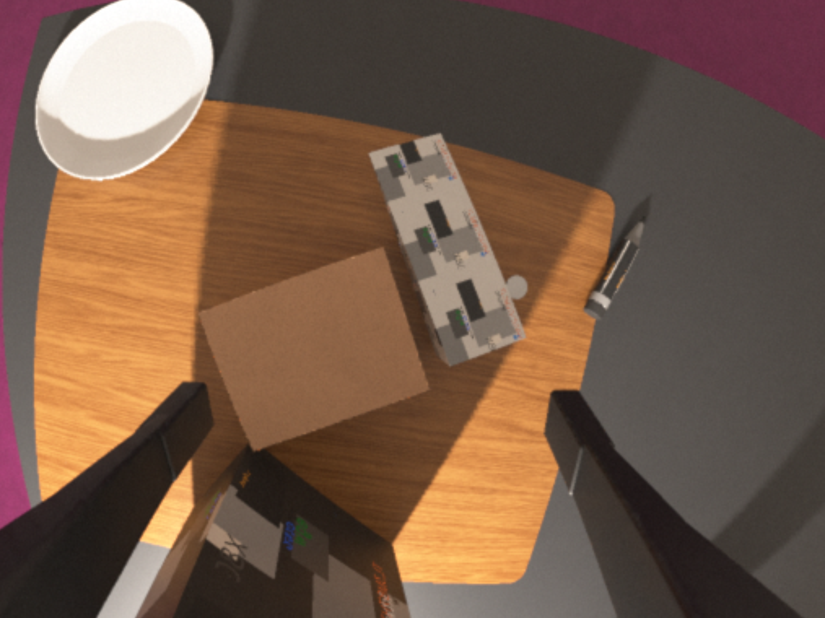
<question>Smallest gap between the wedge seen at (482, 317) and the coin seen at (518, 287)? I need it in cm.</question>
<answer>1</answer>
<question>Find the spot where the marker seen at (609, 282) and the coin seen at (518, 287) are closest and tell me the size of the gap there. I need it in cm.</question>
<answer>5</answer>
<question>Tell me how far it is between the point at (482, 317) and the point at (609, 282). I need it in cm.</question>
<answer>13</answer>
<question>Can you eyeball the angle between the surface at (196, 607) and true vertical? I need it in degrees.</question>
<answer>0</answer>
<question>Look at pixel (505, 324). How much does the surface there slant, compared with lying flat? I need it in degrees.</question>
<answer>16</answer>
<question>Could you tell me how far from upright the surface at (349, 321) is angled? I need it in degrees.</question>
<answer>90</answer>
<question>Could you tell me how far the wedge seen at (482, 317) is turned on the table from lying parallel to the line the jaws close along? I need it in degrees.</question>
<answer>70</answer>
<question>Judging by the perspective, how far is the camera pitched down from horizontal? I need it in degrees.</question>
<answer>80</answer>
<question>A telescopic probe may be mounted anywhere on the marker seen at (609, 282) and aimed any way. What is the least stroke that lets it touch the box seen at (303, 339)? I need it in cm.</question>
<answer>15</answer>
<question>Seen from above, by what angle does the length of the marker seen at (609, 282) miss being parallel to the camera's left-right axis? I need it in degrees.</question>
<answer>57</answer>
